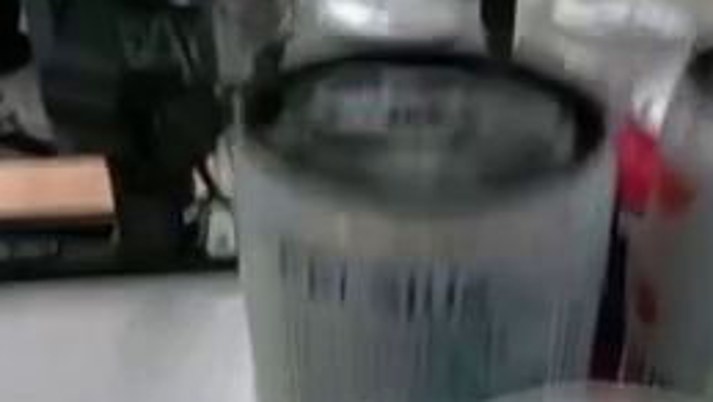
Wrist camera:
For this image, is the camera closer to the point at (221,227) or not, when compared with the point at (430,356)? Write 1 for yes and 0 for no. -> 0
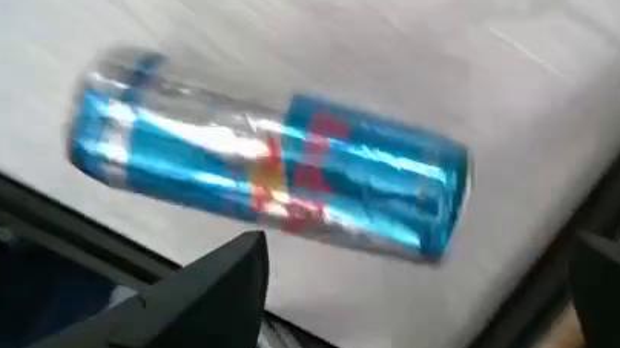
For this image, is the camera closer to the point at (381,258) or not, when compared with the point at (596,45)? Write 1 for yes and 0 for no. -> 0
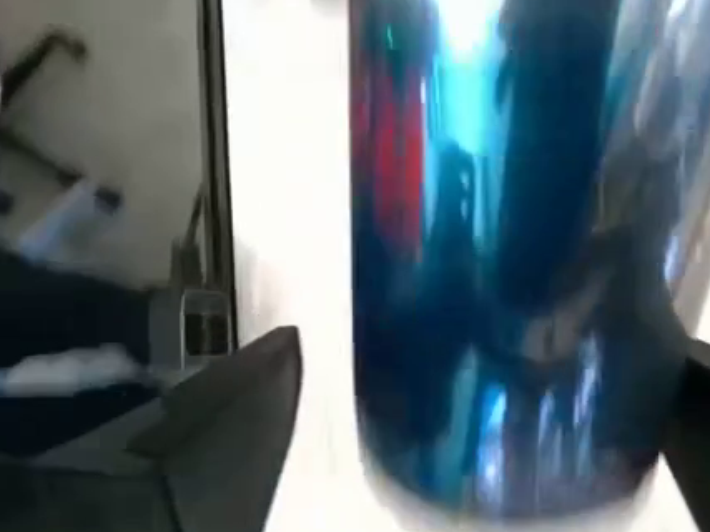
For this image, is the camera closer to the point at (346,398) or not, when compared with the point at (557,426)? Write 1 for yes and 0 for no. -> 0
